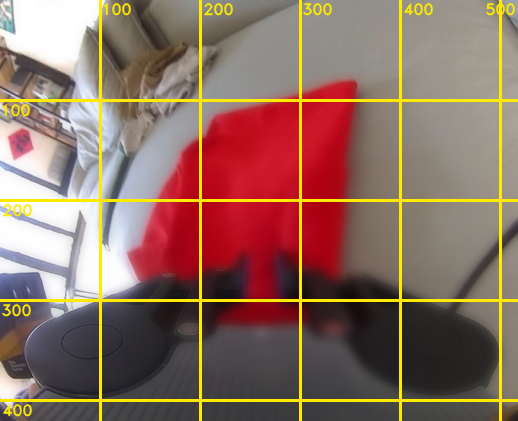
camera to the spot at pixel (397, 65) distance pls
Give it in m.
0.189 m.
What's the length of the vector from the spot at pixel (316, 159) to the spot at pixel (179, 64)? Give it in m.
0.475 m.
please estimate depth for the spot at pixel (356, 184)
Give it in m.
0.183 m.
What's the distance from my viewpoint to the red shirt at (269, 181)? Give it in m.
0.184 m.
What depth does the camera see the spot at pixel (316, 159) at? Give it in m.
0.175 m.
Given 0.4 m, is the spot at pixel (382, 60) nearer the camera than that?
Yes.
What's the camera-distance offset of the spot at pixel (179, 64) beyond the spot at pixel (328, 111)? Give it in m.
0.270 m.
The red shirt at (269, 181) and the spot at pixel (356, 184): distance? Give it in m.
0.069 m.
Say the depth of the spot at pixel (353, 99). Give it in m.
0.189 m.
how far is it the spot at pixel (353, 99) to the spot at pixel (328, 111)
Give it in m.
0.026 m.
